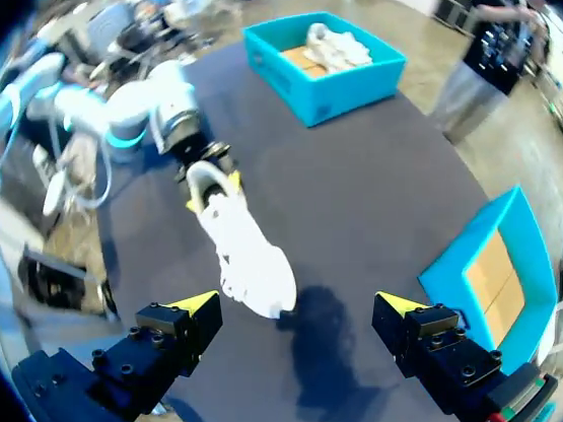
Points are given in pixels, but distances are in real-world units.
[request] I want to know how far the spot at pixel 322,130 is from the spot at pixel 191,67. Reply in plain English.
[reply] The direct distance between the spot at pixel 322,130 and the spot at pixel 191,67 works out to 60.3 centimetres.
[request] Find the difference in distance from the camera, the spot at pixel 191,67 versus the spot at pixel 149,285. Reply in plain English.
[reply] Depth-wise, the spot at pixel 191,67 exceeds the spot at pixel 149,285 by 24.1 centimetres.
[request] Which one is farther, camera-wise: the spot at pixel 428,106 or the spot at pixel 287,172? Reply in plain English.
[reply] Between the spot at pixel 287,172 and the spot at pixel 428,106, the one that lies farther from the camera is the spot at pixel 428,106.
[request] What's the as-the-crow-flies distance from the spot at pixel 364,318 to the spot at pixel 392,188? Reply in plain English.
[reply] Straight-line distance, the spot at pixel 364,318 to the spot at pixel 392,188: 27.0 centimetres.
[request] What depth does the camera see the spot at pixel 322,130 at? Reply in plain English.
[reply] Measured from the camera, the spot at pixel 322,130 is 46.8 centimetres away.
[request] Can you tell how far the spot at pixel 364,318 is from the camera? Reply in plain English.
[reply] From where the picture was taken, the spot at pixel 364,318 is about 33.6 centimetres away.
